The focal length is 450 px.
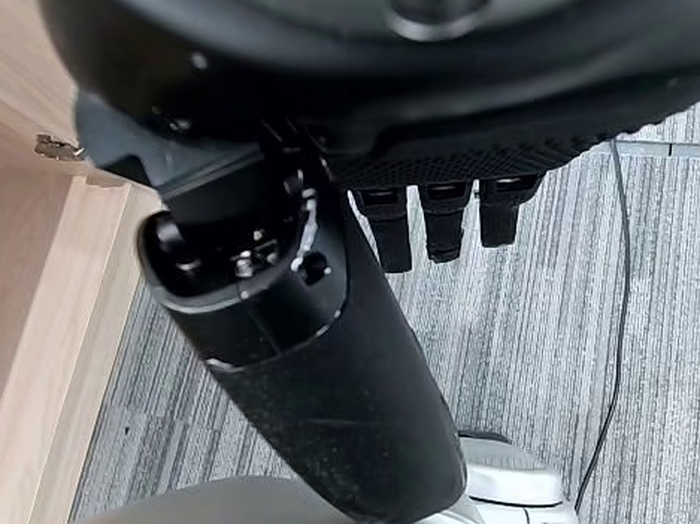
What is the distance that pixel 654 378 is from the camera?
1.602 ft

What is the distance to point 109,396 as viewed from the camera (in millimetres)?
701

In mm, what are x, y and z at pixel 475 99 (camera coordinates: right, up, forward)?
(13, 17, 47)

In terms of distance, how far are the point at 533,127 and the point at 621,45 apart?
1.1cm

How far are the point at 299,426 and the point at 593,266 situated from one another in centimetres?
57.0

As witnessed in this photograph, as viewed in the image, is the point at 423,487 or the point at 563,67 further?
the point at 423,487

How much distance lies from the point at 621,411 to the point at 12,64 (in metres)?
0.722

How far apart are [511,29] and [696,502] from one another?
61.2 cm

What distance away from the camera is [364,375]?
74mm

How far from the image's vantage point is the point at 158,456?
65.3 centimetres

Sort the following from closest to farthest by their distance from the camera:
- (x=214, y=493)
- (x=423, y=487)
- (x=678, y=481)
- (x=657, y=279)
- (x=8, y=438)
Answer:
(x=423, y=487)
(x=214, y=493)
(x=678, y=481)
(x=657, y=279)
(x=8, y=438)

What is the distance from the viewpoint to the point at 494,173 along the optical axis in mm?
66

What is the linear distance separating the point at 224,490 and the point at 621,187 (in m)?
0.605

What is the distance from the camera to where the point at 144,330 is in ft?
2.368

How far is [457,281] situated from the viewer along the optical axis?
1.966 feet

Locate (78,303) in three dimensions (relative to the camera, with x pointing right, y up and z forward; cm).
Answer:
(-37.0, -6.0, 65.0)

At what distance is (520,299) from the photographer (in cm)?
56.5

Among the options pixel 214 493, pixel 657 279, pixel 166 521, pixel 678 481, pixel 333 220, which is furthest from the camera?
pixel 657 279

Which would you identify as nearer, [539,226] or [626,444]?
[626,444]

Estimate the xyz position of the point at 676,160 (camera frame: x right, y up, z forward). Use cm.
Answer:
(42.2, 13.1, 56.1)

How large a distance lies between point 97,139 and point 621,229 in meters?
0.624

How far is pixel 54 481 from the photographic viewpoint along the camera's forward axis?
61.7 centimetres

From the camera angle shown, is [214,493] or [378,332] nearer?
[378,332]
